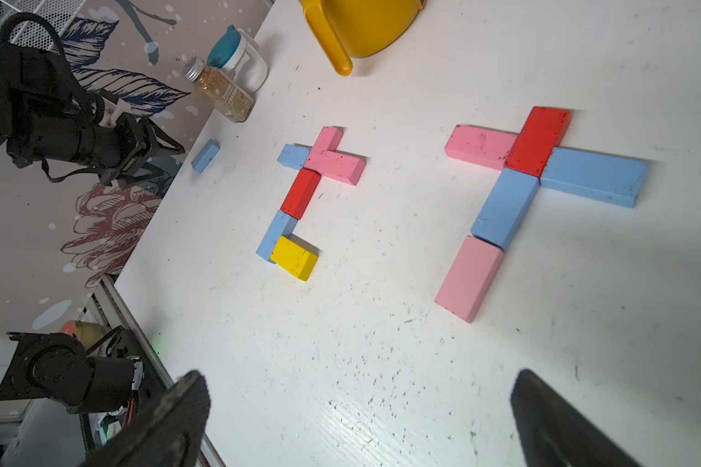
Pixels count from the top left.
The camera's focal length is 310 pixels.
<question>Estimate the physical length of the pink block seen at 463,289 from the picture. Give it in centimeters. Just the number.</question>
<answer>5.9</answer>
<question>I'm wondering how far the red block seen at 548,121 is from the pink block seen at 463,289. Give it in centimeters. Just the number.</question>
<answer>15.0</answer>
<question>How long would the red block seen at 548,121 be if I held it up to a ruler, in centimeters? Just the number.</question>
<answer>6.0</answer>
